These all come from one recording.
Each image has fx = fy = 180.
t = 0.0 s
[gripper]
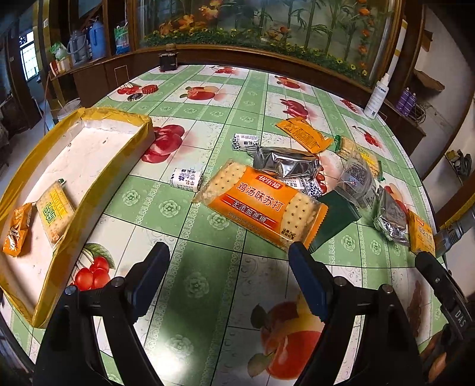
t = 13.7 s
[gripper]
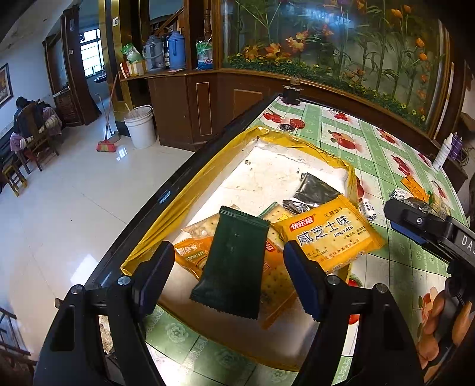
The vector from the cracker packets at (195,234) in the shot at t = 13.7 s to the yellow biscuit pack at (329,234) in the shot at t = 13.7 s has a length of 127 mm.
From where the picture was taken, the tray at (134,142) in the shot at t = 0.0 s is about 192 mm away.
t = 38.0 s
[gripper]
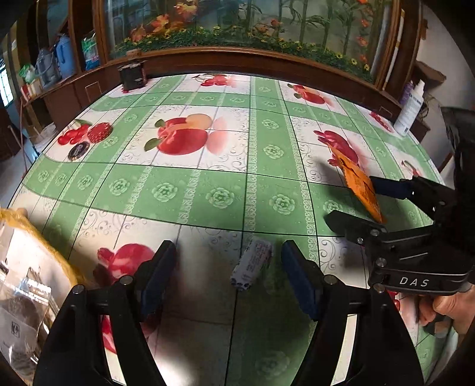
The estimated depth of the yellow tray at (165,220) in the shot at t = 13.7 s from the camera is 175 mm.
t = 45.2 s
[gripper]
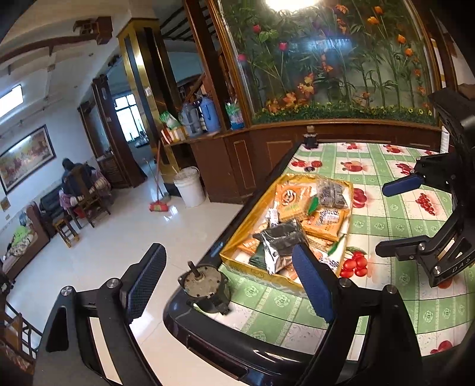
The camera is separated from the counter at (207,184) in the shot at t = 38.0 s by 159 mm.
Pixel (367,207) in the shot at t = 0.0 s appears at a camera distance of 207 mm.
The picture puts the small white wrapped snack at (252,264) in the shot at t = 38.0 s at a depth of 99 mm.
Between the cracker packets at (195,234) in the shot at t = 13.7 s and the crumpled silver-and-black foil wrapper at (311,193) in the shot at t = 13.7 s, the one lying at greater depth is the crumpled silver-and-black foil wrapper.
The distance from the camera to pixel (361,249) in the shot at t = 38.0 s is 124 mm.
